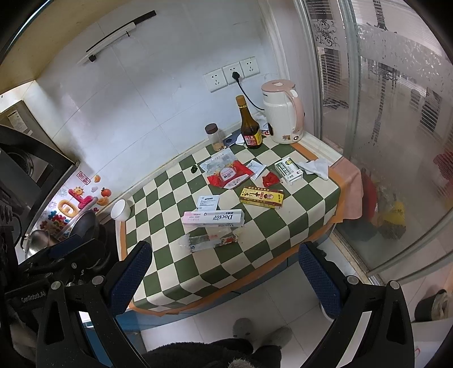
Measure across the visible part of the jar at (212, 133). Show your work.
True size ≈ 13.0 cm
Edge pixels: (209, 123), (219, 150)
Apparent size = sqrt((219 - 209)^2 + (150 - 123)^2) = 29 px
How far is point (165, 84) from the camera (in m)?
0.58
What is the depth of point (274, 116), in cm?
58.5
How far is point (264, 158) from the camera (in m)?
0.66
